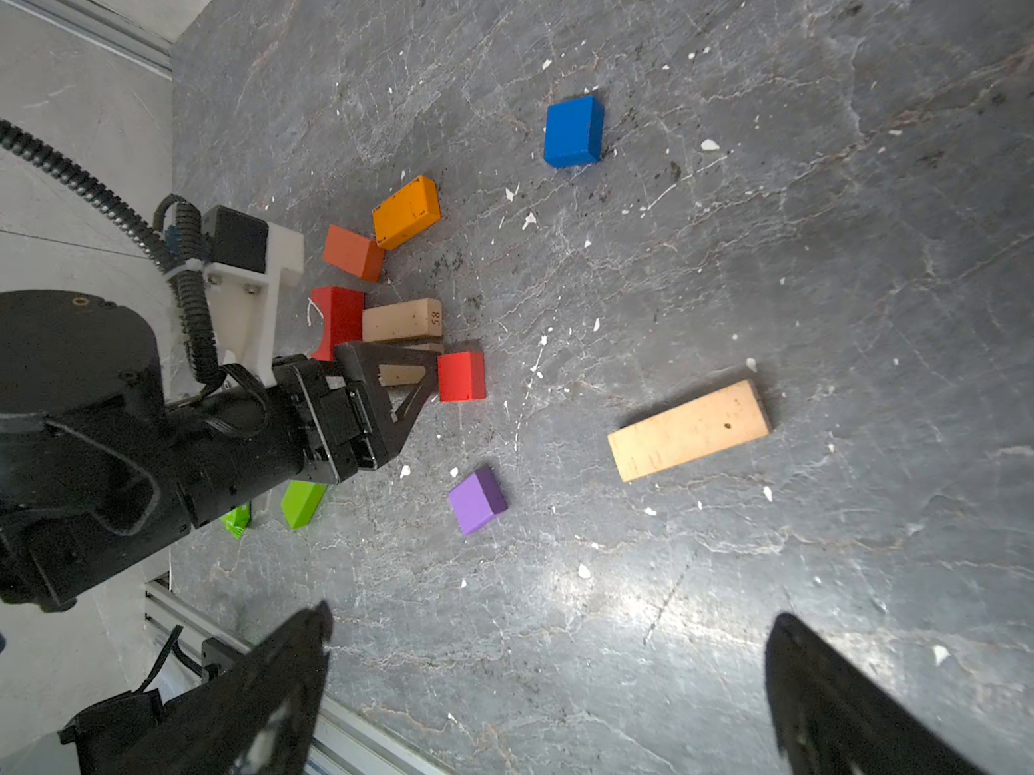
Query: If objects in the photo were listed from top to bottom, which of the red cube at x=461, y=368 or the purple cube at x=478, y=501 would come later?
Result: the purple cube
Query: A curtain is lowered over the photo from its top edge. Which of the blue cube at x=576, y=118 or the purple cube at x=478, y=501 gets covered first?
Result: the blue cube
